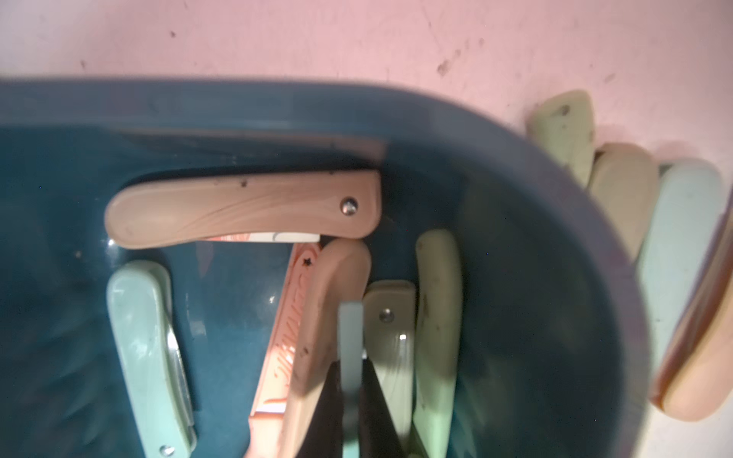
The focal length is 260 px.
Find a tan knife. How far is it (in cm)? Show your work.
Location: (169, 212)
Opposite edges: (105, 216), (380, 202)
Apparent size = sqrt((380 - 105)^2 + (216 - 202)^2) = 275 px
True size: about 9.9 cm
Depth = focal length * true size / apparent size = 260 * 9.9 / 275 = 9.4 cm
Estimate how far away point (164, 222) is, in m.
0.09
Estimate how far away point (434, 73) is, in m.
0.09
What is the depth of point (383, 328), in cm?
9.9
